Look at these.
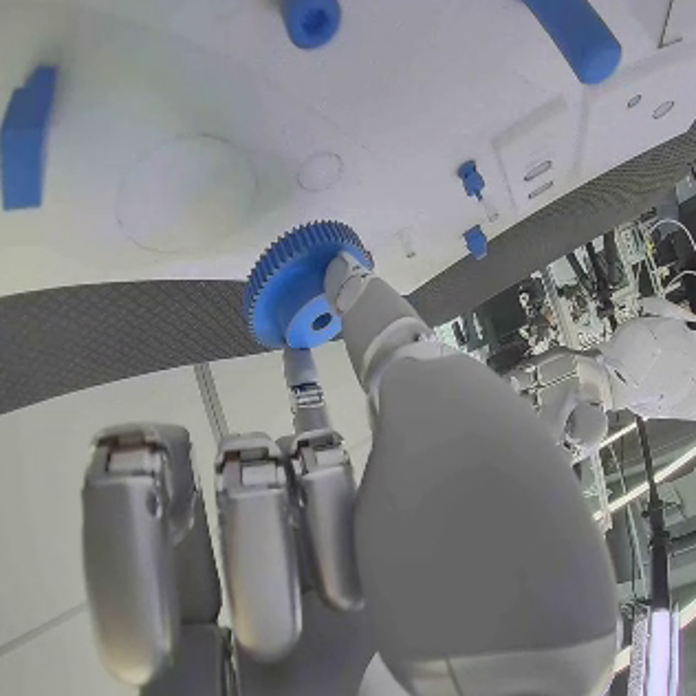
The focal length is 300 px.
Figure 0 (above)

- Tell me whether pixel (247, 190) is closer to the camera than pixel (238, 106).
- No
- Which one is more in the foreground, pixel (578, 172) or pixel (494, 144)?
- Pixel (494, 144)
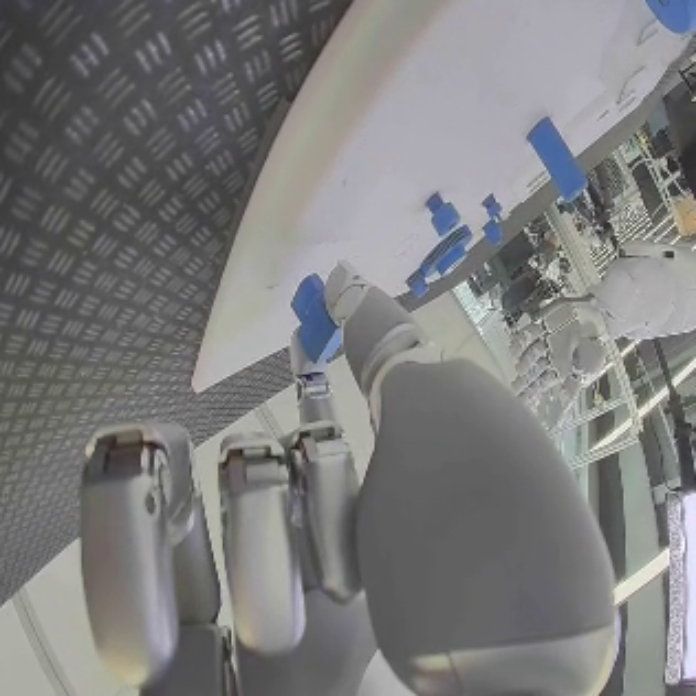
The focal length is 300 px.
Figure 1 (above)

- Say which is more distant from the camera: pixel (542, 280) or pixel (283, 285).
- Pixel (542, 280)
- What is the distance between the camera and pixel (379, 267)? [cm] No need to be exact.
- 22 cm
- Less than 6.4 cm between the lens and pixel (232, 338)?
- No
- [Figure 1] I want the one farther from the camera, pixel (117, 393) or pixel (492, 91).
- Pixel (117, 393)
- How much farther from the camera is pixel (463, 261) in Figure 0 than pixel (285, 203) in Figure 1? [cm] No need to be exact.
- 27 cm
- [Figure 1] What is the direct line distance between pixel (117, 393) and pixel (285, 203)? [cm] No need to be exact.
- 11 cm
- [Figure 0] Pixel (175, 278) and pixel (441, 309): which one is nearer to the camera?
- Pixel (175, 278)
